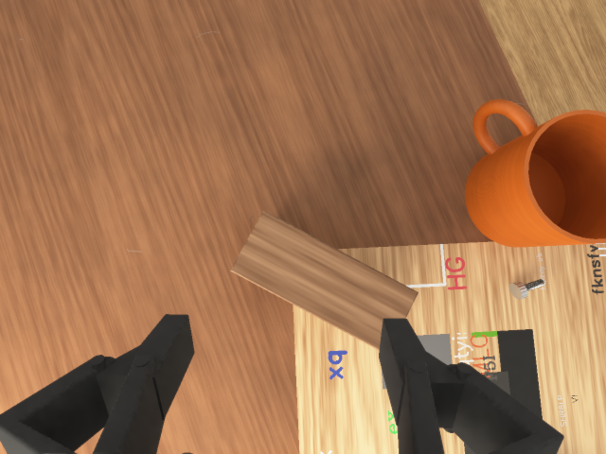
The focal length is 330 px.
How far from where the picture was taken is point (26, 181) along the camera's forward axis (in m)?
0.286

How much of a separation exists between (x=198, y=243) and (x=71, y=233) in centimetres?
10.9

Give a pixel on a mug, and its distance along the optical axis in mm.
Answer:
(553, 179), 293 mm

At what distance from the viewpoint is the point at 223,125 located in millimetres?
295

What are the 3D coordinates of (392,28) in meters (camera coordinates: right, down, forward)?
(0.084, -0.186, 0.308)

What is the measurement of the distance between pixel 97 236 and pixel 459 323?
1.054ft

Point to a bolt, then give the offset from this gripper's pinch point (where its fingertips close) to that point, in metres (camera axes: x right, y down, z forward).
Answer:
[522, 289], offset (0.189, 0.006, 0.134)

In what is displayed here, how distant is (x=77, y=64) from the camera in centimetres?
29.7

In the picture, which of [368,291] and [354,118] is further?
[354,118]

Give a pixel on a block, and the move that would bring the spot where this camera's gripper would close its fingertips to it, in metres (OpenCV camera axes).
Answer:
(322, 279), offset (0.020, -0.012, 0.076)

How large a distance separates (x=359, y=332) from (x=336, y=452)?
0.132 meters

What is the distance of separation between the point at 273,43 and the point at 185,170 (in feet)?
0.470

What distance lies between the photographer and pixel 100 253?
28.2cm

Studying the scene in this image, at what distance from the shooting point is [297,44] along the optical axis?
0.304m

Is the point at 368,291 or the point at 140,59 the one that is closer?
the point at 368,291

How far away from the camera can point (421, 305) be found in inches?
11.16

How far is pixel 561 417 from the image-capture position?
277 mm

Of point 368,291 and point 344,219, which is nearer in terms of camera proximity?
point 368,291

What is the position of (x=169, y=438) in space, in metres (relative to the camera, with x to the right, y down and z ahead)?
(-0.109, 0.173, 0.269)

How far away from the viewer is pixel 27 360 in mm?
272
